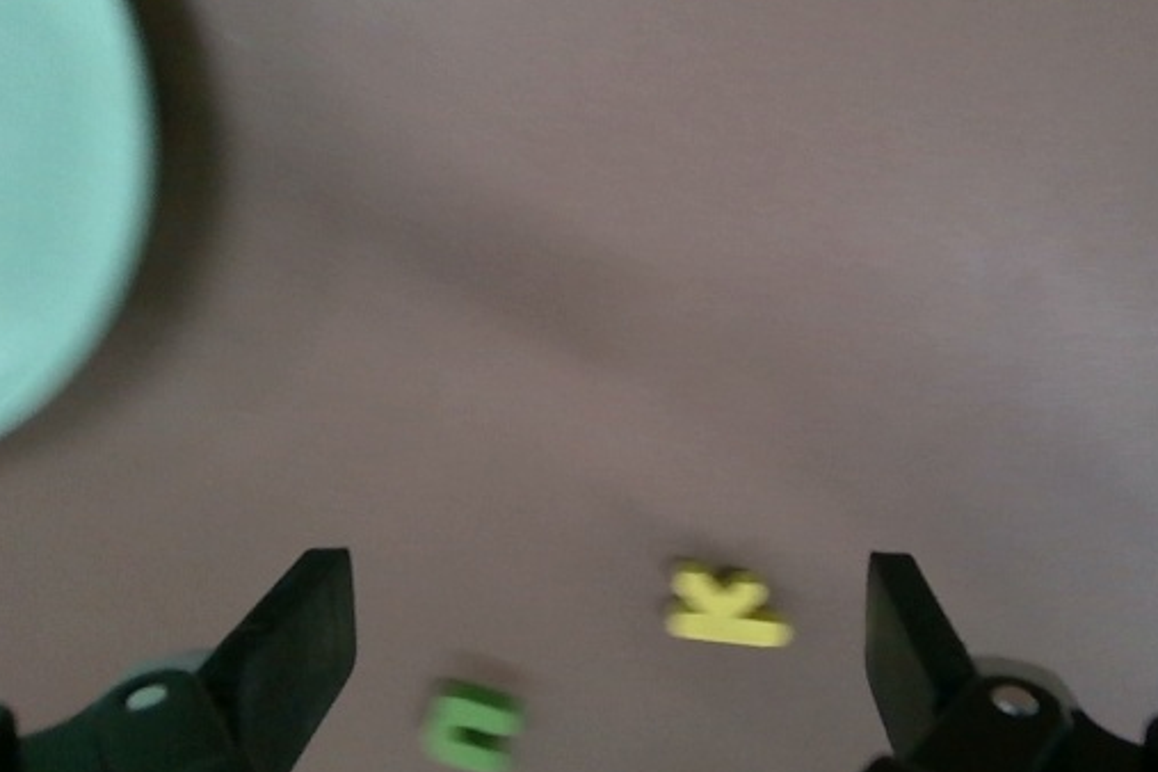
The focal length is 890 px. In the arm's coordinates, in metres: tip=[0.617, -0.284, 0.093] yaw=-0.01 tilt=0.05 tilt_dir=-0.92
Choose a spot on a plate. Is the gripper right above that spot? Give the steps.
Plate: pixel (42, 145)
Spot straight below the gripper: (619, 431)
Gap right in the picture ≈ -0.158 m
Gap up in the picture ≈ 0.087 m
Picture right, in the arm's axes = (cos(yaw), sin(yaw)) = (cos(-0.01), sin(-0.01)) = (1.000, -0.010)
Picture up, in the arm's axes = (-sin(yaw), cos(yaw)) = (0.010, 1.000)
Move = gap right × picture right + gap up × picture up = -0.158 × (1.000, -0.010) + 0.087 × (0.010, 1.000) = (-0.157, 0.089) m
Goal = tip + move = (0.617, -0.284) + (-0.157, 0.089) = (0.460, -0.195) m
Distance to move = √((-0.157)² + 0.089²) = 0.180 m
Lined up (within 0.02 m)? 0.180 ≥ 0.02, so no
